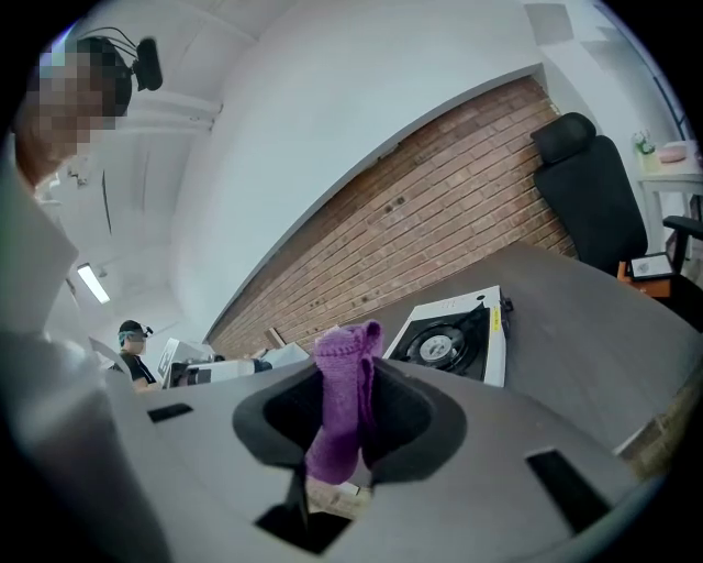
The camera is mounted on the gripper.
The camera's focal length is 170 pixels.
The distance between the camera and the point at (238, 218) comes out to 102.8 centimeters.
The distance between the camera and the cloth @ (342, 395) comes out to 8.7 centimeters.
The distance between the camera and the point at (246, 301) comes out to 156.5 centimeters.
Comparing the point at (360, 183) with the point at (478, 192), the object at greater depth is the point at (360, 183).
